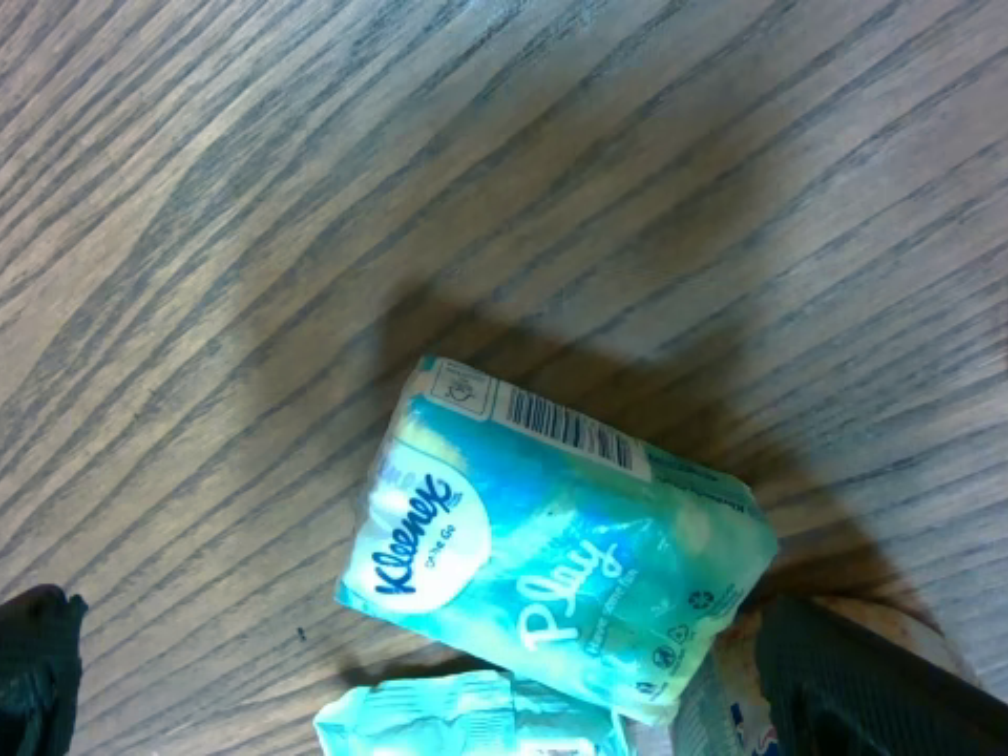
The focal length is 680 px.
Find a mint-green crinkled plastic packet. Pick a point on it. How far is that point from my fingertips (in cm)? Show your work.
Where the fingertips would meet: at (433, 625), depth ≈ 9.5 cm
Mint-green crinkled plastic packet: at (559, 549), depth ≈ 12.7 cm
Ahead = object depth - fingertip depth = 12.7 - 9.5 = 3.2 cm
Right of the fingertips ≈ 2.3 cm
Down from the fingertips ≈ -0.2 cm
Straight-line distance = sqrt(ahead^2 + right^2 + down^2) = sqrt(3.2^2 + 2.3^2 + (-0.2)^2) = 3.9 cm
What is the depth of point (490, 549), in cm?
12.9
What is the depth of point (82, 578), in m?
0.19
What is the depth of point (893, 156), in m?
0.12
